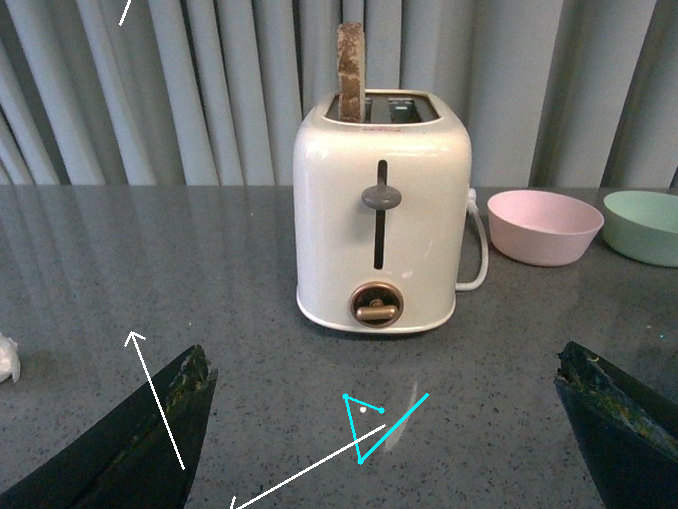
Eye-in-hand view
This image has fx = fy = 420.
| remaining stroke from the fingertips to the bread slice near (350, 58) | 11 inches |
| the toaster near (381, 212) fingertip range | 7 inches |
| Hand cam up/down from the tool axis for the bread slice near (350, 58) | up |
